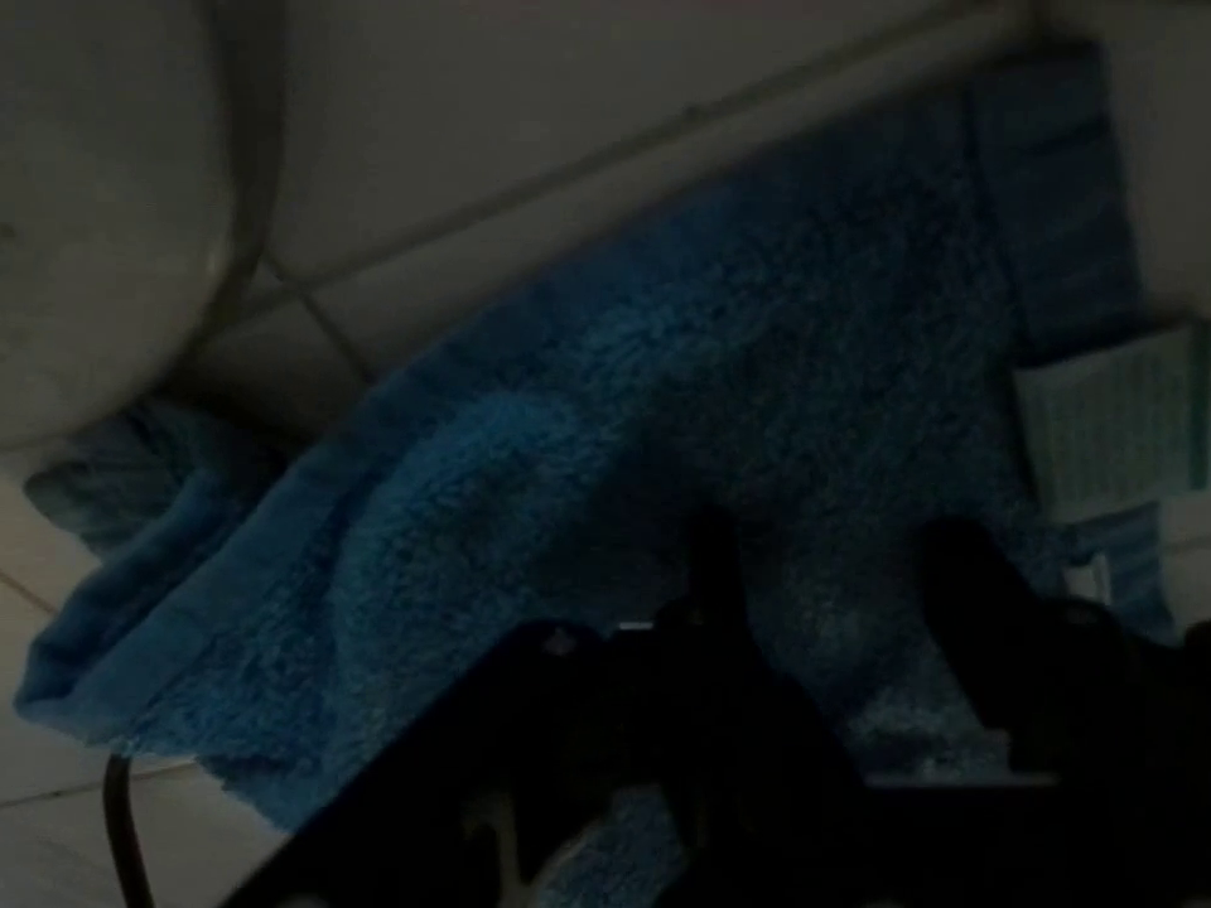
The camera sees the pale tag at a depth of 14 cm.
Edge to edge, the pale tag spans 3 cm.
